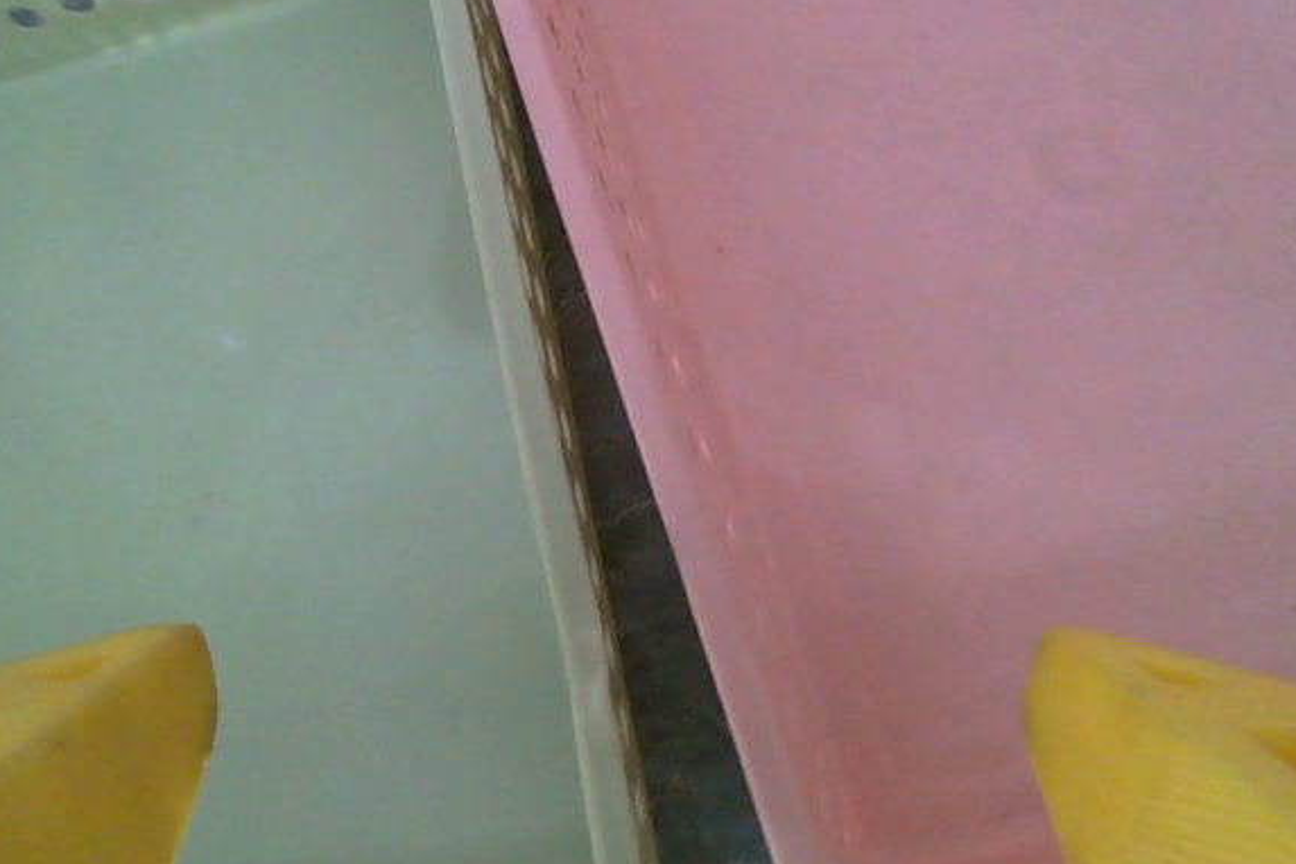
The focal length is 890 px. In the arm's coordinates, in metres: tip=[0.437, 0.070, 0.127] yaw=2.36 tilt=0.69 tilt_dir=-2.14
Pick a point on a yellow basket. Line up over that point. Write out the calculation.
Yellow basket: at (179, 369)
Going straight down, the gripper lands at: (705, 597)
Error right in the image ≈ -0.133 m
Error up in the image ≈ 0.056 m
Image right, in the arm's axes = (cos(yaw), sin(yaw)) = (cos(2.36), sin(2.36)) = (-0.710, 0.704)
Image up, in the arm's axes = (-sin(yaw), cos(yaw)) = (-0.704, -0.710)
Move = error right · image right + error up · image up = -0.133 · (-0.710, 0.704) + 0.056 · (-0.704, -0.710) = (0.055, -0.133) m
New position = tip + move = (0.437, 0.070) + (0.055, -0.133) = (0.492, -0.063) m
Distance to move = √(0.055² + (-0.133)²) = 0.144 m
Lined up already (within 0.02 m)? 0.144 ≥ 0.02, so no
